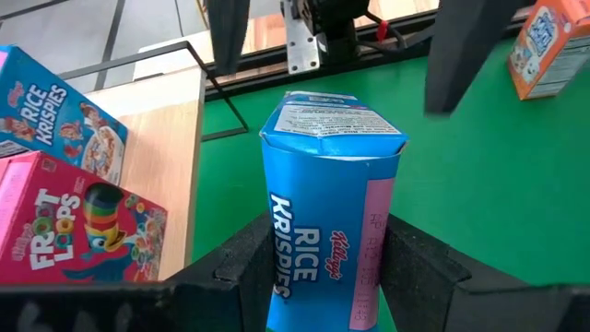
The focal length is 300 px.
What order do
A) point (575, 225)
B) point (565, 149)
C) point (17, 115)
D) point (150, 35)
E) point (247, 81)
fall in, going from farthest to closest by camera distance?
point (150, 35) > point (247, 81) > point (565, 149) > point (575, 225) > point (17, 115)

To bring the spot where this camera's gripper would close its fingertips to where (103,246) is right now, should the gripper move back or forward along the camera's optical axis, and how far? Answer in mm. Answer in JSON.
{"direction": "forward", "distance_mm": 94}

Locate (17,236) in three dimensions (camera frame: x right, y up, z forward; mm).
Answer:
(-146, -36, 155)

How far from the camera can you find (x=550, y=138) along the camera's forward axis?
365mm

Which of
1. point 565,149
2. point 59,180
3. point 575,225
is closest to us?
point 59,180

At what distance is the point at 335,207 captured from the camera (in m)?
0.081

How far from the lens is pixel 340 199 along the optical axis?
0.263 feet

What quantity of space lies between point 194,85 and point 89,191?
0.174 meters

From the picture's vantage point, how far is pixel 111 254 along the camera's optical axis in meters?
0.208

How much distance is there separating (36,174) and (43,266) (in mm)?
51

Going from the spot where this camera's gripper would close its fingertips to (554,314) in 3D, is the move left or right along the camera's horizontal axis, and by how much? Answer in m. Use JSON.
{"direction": "right", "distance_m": 0.022}

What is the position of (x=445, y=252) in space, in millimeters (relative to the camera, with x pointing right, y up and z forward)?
(35, -20, 71)

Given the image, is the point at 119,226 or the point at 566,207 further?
the point at 566,207

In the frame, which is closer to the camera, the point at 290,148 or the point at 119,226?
the point at 290,148

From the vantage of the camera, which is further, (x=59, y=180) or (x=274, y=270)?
(x=59, y=180)

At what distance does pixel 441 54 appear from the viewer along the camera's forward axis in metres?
0.080

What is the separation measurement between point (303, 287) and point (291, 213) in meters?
0.026

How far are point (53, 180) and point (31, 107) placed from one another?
96mm

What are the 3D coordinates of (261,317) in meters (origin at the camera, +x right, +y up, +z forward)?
(-0.009, -0.039, 0.077)

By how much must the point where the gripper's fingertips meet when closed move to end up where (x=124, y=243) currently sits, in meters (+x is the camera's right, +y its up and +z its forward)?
(-0.139, -0.037, 0.111)

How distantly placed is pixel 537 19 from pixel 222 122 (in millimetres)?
437

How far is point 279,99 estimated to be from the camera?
0.481 meters

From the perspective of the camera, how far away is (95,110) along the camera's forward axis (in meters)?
0.288

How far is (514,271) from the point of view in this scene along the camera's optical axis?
1.043ft

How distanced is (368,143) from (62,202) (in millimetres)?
193

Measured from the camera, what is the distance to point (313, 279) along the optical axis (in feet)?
0.299

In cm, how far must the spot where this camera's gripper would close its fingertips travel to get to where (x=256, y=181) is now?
33.0
